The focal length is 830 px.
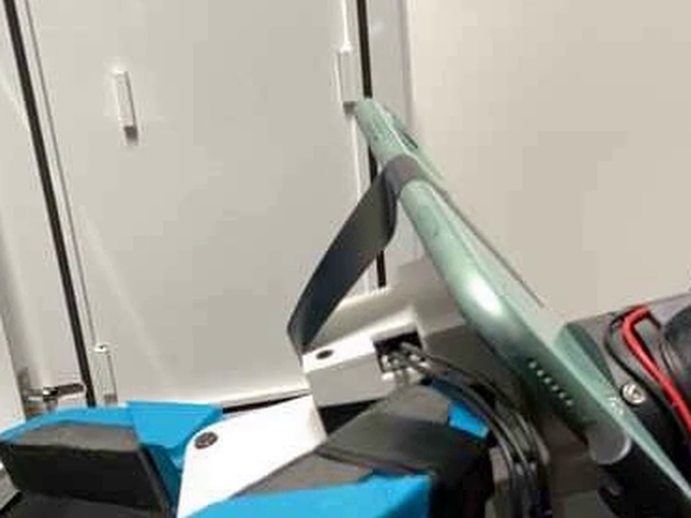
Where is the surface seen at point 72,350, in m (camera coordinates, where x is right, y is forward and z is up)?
(-0.188, 0.568, -0.063)

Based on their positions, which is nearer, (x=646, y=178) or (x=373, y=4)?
(x=373, y=4)

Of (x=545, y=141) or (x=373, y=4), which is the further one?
(x=545, y=141)

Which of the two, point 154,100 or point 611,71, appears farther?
point 611,71

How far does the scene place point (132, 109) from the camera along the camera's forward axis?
1.752ft

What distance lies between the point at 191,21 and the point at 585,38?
0.299 meters

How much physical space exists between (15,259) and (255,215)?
0.159m

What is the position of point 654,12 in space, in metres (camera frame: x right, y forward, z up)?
(0.226, 0.642, 0.180)

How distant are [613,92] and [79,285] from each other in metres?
0.422

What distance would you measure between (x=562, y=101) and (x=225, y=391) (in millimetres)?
340

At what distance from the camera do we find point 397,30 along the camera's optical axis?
1.828ft

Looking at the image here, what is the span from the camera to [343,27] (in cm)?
54.7

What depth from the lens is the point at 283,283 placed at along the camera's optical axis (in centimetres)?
58.2

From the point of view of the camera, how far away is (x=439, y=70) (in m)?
0.649

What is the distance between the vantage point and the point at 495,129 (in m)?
0.668

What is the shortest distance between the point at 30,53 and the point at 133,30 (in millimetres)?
63

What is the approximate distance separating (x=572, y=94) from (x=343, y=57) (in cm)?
20.5

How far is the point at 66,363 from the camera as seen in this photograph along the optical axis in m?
0.570

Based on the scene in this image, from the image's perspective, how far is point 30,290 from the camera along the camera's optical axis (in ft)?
1.815

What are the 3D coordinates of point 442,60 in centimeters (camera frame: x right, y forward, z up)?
(7.3, 64.7, 14.9)

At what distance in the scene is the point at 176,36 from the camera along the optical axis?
20.78 inches
